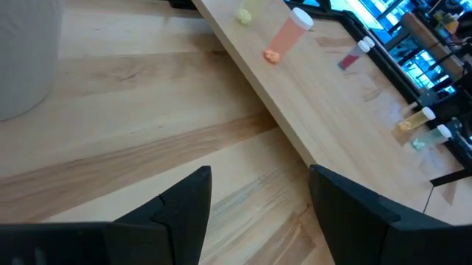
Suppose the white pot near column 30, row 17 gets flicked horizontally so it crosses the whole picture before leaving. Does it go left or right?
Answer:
Right.
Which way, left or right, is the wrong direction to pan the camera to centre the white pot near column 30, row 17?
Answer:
Right.
